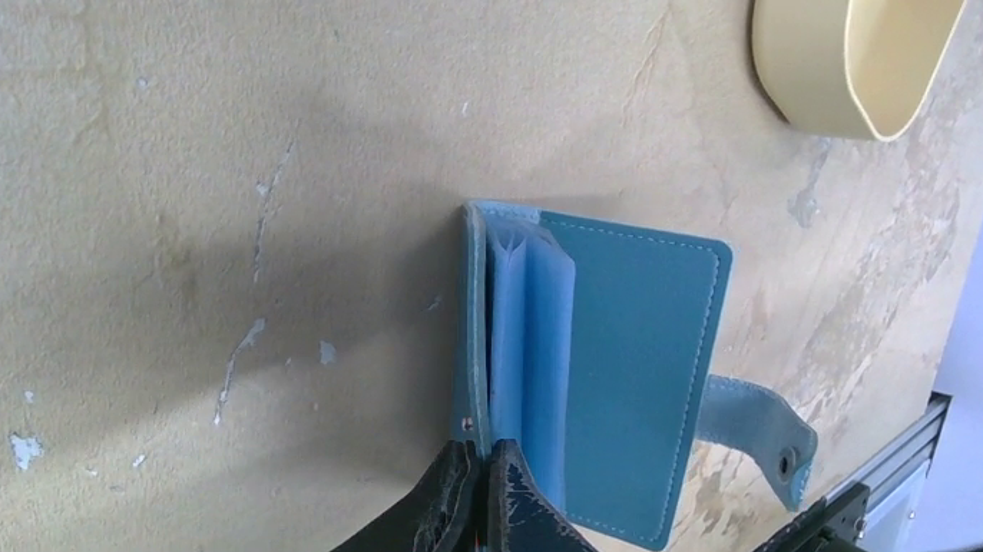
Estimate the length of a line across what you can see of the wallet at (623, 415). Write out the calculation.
Actual span ~ 9.8 cm
Opposite edges: (603, 532), (657, 230)
Span in pixels = sqrt((657 - 603)**2 + (532 - 230)**2) = 307 px
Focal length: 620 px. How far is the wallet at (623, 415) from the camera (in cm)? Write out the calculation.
Distance from the camera = focal length * actual span / span in pixels = 620 * 9.8 / 307 = 19.8 cm
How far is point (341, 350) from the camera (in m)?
0.18
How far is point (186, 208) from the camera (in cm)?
14.0
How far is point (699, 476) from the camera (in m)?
0.35
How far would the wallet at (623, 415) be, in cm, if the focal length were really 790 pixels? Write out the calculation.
Distance from the camera = focal length * actual span / span in pixels = 790 * 9.8 / 307 = 25.2 cm
